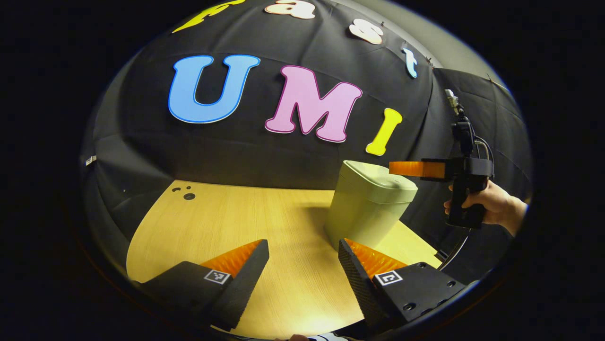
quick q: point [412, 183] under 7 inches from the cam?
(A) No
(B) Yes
(A)
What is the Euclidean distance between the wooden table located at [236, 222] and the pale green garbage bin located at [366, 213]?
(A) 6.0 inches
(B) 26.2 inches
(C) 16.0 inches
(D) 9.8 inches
(C)
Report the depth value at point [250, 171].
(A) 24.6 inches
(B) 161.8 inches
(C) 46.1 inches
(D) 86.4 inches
(A)
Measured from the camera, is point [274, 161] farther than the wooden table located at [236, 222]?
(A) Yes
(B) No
(A)
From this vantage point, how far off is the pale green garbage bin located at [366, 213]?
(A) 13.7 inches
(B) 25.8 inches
(A)
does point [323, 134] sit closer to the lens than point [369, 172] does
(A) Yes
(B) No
(B)
